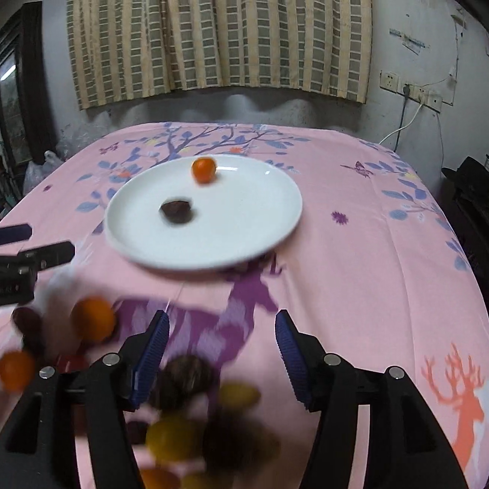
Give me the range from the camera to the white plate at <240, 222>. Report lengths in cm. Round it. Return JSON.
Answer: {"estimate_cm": 29}
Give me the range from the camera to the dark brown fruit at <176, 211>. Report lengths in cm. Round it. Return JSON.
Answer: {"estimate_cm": 28}
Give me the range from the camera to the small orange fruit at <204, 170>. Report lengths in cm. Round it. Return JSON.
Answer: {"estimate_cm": 33}
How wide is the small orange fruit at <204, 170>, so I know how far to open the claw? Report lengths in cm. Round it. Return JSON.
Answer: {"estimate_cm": 4}
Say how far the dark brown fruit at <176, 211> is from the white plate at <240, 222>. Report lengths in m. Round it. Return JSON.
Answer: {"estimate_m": 0.08}
